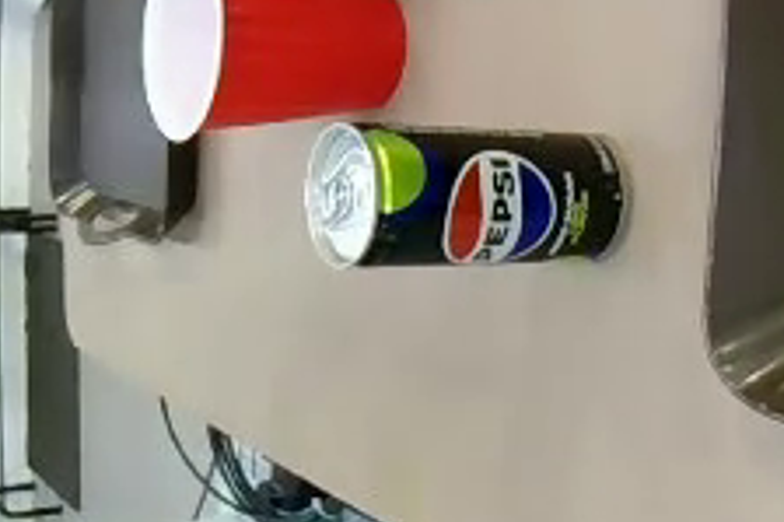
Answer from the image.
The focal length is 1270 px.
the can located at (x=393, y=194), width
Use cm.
roughly 4.7 centimeters

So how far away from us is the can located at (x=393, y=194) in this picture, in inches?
Roughly 16.7 inches from the viewpoint.

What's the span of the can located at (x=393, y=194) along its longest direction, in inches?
It measures roughly 4.8 inches.

